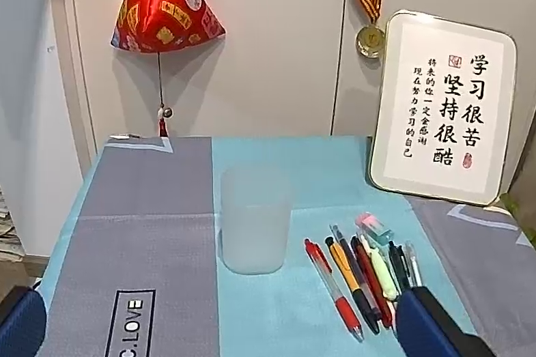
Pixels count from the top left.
Q: Horizontal centring check: should the red ornament near [164, 13] move left or right, with the camera held still?
A: Right
Q: To reach the red ornament near [164, 13], which is stationary, would the frosted cup near [256, 213] move closer to the camera or farther from the camera?
A: Farther
Q: To head to the red ornament near [164, 13], should the frosted cup near [256, 213] move down or up in the image?
A: Up
